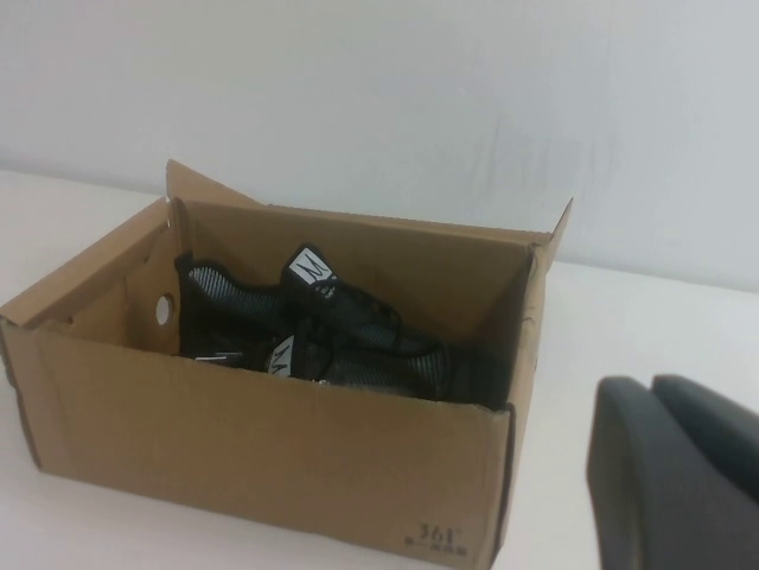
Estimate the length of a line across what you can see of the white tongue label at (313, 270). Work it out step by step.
Real size ≈ 2.6 cm
Edges: (297, 256), (324, 280)
Size in pixels = √((324 - 297)² + (280 - 256)²) = 36 px
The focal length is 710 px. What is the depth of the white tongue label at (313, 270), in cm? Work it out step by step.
Distance from the camera = focal length · real size / size in pixels = 710 · 2.6 / 36 = 51.3 cm
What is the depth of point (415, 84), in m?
0.777
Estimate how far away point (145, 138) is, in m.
0.939
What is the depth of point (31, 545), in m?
0.439
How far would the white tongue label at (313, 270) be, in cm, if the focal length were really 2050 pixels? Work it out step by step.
Distance from the camera = focal length · real size / size in pixels = 2050 · 2.6 / 36 = 148.1 cm
